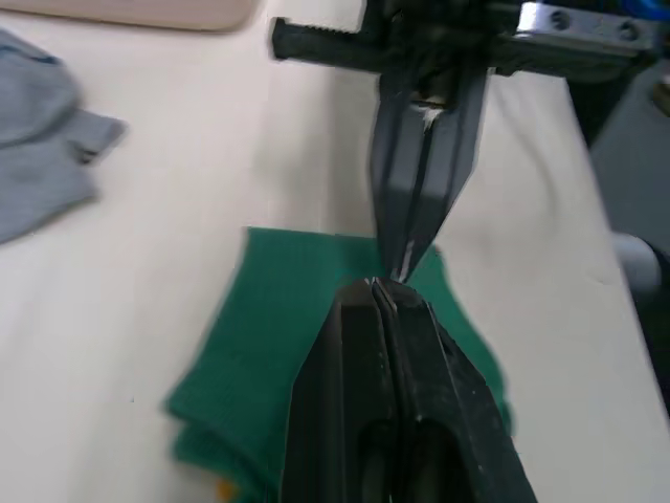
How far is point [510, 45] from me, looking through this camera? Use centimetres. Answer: Approximately 11.7 cm
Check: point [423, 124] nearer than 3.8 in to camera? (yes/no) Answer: No
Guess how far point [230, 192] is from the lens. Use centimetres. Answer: Approximately 20.2 cm
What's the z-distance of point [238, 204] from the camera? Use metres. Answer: Approximately 0.197 m
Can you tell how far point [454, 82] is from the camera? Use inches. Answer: Approximately 5.1 in
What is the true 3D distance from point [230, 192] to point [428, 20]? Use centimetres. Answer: Approximately 12.1 cm
